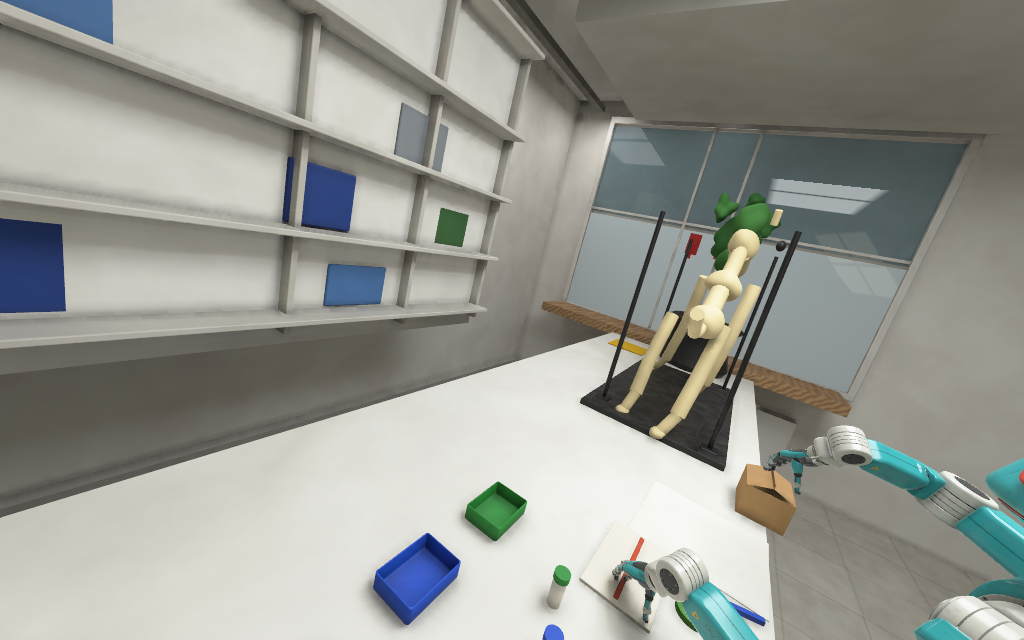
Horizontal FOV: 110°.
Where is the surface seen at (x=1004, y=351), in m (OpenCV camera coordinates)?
(3.232, 0.207, 2.368)

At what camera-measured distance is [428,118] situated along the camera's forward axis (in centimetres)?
161.7

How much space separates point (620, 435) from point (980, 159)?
322.6cm

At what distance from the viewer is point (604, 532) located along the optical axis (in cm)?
85.2

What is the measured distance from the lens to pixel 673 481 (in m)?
1.132

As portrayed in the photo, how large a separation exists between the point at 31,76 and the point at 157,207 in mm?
308

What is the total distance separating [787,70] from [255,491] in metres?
3.121

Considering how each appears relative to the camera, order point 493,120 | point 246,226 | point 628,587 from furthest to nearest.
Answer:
point 493,120, point 246,226, point 628,587

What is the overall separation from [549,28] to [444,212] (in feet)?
6.171

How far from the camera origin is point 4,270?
2.747ft

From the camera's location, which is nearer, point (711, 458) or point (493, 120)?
point (711, 458)

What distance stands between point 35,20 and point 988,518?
6.493ft

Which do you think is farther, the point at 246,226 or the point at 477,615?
the point at 246,226

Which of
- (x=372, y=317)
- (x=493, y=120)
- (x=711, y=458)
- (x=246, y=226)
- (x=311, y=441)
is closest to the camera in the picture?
(x=311, y=441)

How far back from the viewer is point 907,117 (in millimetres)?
2287

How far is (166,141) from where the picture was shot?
98.3 cm

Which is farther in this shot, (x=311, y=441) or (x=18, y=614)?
(x=311, y=441)

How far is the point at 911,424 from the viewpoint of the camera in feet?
8.608

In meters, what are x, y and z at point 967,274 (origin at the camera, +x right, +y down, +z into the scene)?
(3.071, -0.307, 2.433)

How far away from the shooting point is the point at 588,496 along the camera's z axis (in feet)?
3.165

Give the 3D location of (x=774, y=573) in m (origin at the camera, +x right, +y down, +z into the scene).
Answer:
(1.511, 1.459, 2.077)

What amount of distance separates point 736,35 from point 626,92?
1037 mm

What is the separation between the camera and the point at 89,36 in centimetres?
74.7
